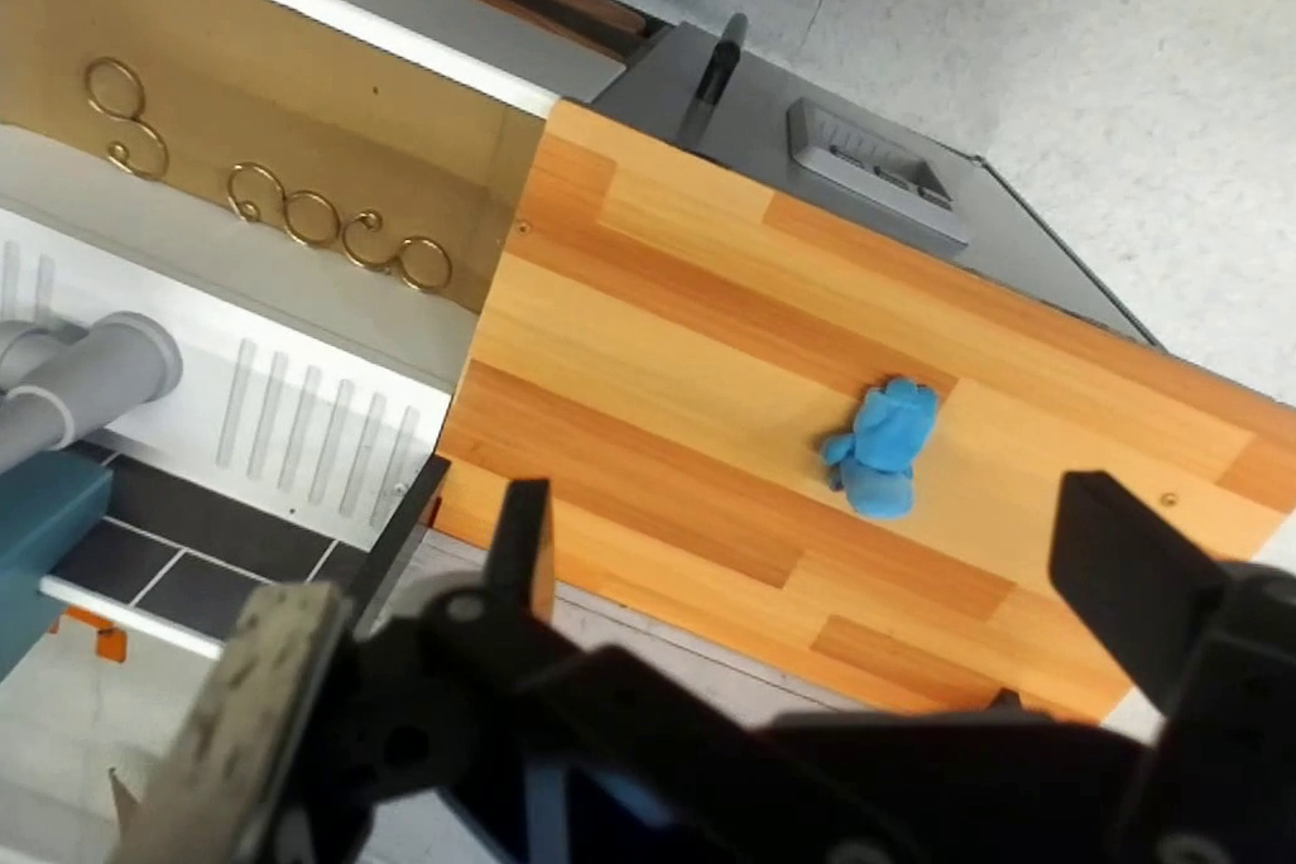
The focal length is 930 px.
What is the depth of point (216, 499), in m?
0.529
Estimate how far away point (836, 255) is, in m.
0.425
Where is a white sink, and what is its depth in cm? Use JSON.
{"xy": [214, 250], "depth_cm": 51.6}
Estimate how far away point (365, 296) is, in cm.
53.7
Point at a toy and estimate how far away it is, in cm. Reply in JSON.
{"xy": [894, 435], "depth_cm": 42.3}
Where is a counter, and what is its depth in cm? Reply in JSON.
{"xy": [656, 316], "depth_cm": 45.1}
